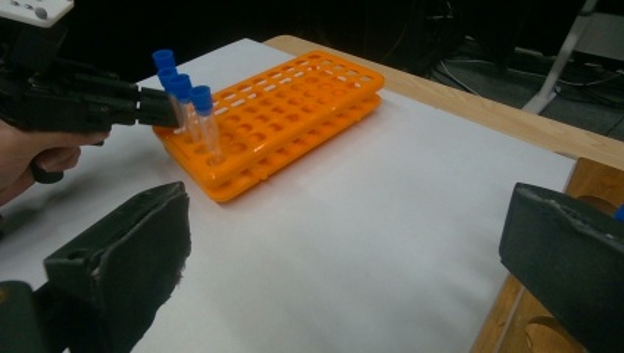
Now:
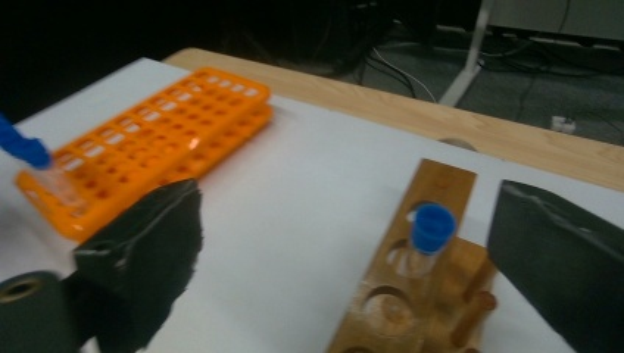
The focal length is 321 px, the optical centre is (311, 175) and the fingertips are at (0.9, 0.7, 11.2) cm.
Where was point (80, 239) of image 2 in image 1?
[208, 187]
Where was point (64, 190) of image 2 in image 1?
[211, 138]
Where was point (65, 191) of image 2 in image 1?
[212, 139]
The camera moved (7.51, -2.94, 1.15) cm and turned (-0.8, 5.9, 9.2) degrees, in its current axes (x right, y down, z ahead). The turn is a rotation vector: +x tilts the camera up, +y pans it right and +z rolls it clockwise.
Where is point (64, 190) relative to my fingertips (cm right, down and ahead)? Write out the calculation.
Match in image 1: (211, 138)
Lens distortion: small
Corrected for the turn = (211, 138) rotated by (0.8, -5.9, -9.2) degrees = (168, 152)
Shift in x = 168 - 64 = 104 px
Pixels from centre = 168 - 311 = -143 px
Depth = (focal length * move right - pixels from centre * move ahead) / shift = (321 * 7.51 - (-143) * 1.15) / 104 = (2410.71 - (-164.45)) / 104 = 2575.16 / 104 = 24.8 cm
Right of the camera ~ -19.4 cm
Down from the camera ~ 1.1 cm
From the fingertips = (right, down, depth) - fingertips = (-19.4, 1.1, 24.8) - (0.9, 0.7, 11.2) = (-20.3, 0.4, 13.6) cm
Between the fingers? no
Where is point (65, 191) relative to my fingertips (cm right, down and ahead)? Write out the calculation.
Match in image 1: (212, 139)
Lens distortion: small
Corrected for the turn = (212, 139) rotated by (0.8, -5.9, -9.2) degrees = (169, 153)
Shift in x = 169 - 65 = 104 px
Pixels from centre = 169 - 311 = -142 px
Depth = (focal length * move right - pixels from centre * move ahead) / shift = (321 * 7.51 - (-142) * 1.15) / 104 = (2410.71 - (-163.3)) / 104 = 2574.01 / 104 = 24.8 cm
Right of the camera ~ -19.2 cm
Down from the camera ~ 1.2 cm
From the fingertips = (right, down, depth) - fingertips = (-19.2, 1.2, 24.8) - (0.9, 0.7, 11.2) = (-20.1, 0.5, 13.6) cm
Between the fingers? no
